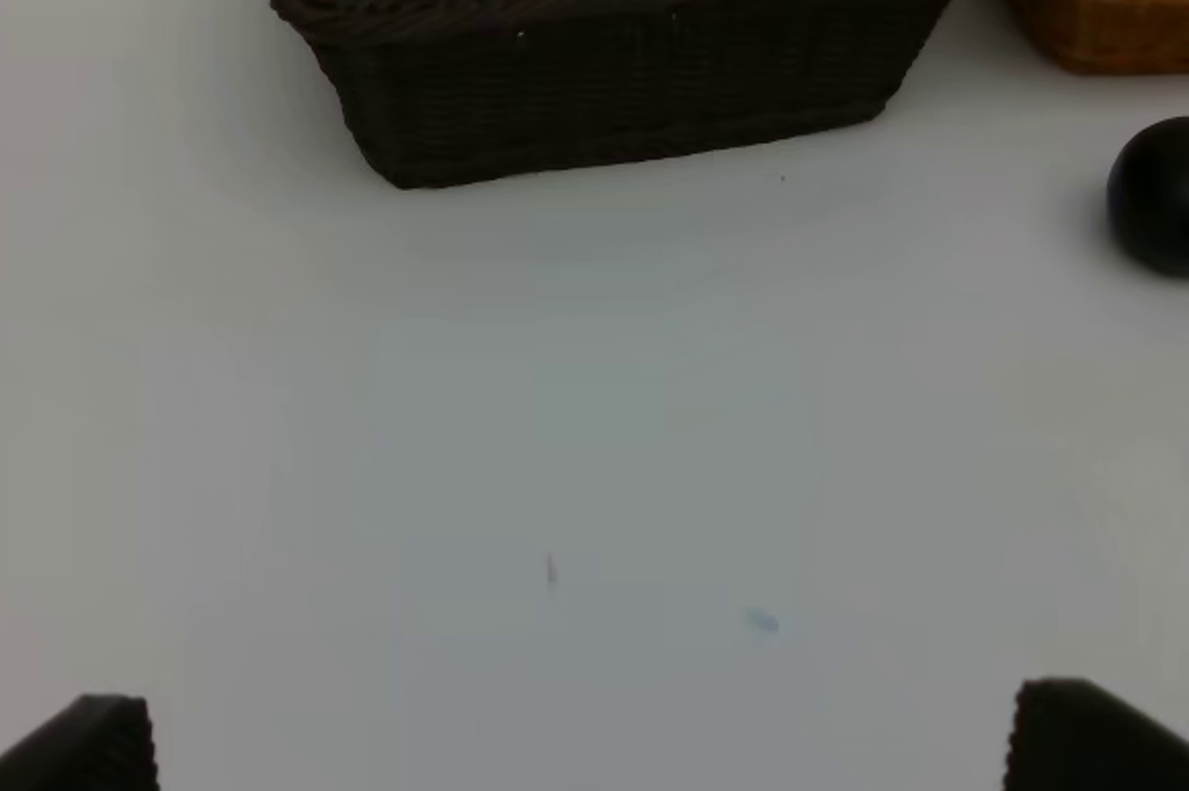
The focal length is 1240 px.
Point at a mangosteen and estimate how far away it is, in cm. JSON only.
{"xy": [1151, 195], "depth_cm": 49.8}
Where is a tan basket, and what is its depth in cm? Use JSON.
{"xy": [1108, 7], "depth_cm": 55.5}
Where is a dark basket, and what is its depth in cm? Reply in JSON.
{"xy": [636, 72], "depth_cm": 50.6}
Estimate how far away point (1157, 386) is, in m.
0.489
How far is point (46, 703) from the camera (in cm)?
39.4
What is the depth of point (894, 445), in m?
0.467
